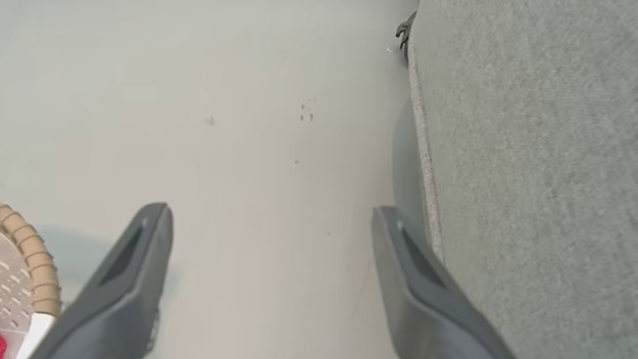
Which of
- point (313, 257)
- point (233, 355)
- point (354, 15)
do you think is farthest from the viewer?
point (354, 15)

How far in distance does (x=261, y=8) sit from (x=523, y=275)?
16.99 inches

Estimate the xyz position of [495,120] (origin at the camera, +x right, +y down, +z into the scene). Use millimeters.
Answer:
(64, -21, 193)

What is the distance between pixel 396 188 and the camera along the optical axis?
16.05 inches

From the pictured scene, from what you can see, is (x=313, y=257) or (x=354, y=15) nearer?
(x=313, y=257)

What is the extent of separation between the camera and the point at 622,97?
13.1 cm

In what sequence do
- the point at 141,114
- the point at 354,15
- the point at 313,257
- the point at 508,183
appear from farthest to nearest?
the point at 354,15, the point at 141,114, the point at 313,257, the point at 508,183

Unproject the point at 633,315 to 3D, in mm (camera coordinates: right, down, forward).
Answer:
(70, 31, 121)

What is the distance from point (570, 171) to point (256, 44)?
39.0 cm

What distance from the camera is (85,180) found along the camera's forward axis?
1.267ft

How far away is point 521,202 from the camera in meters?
0.171

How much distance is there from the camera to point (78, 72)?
0.450 meters

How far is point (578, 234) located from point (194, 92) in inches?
14.53

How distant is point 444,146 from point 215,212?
19.6 centimetres

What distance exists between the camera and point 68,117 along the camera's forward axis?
1.375 feet

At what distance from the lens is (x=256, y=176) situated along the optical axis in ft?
1.320

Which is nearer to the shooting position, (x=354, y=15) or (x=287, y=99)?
(x=287, y=99)

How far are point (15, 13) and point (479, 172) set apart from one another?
0.507 metres

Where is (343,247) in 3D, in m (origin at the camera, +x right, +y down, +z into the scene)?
(0.017, 0.051, 0.375)

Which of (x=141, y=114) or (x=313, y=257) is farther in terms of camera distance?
(x=141, y=114)

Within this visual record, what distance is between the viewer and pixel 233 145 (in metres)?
0.418

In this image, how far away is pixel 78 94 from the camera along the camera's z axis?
435 mm

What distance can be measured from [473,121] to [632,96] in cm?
8.7
